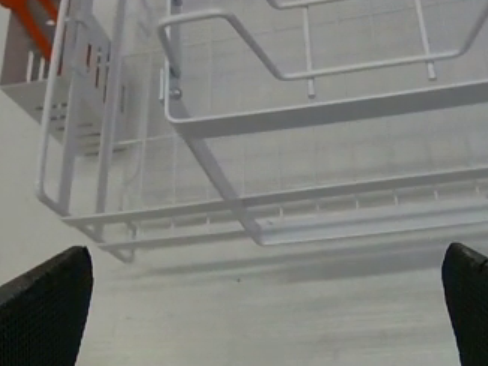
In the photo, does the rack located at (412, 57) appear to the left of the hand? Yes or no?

no

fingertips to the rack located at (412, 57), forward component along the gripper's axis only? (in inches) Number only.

11

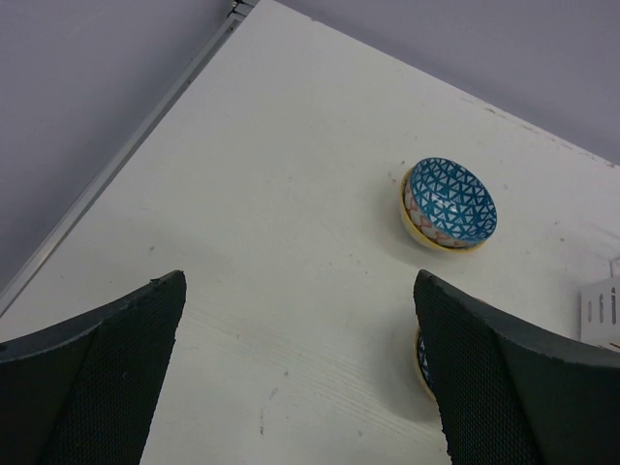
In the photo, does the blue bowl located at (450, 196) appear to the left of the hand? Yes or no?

no

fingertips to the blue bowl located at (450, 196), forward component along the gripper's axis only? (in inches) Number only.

11

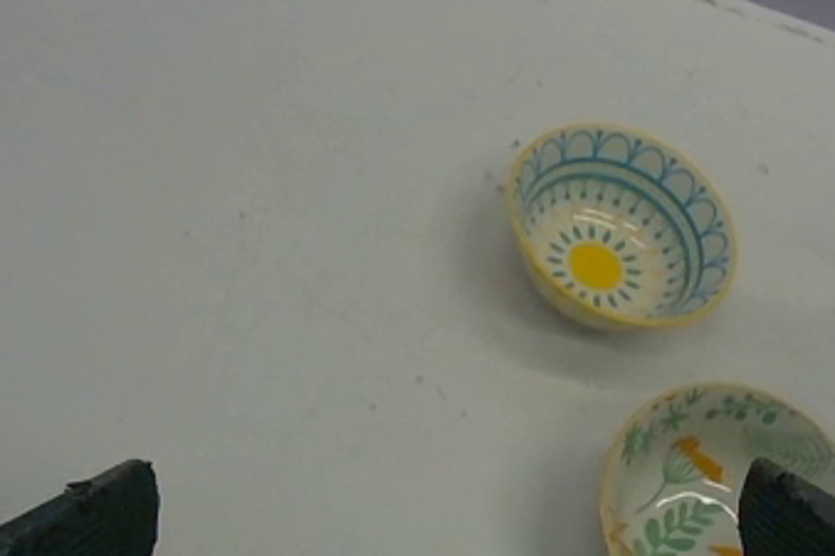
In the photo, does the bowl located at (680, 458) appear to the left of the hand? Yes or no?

no

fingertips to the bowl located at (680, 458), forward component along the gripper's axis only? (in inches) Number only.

7

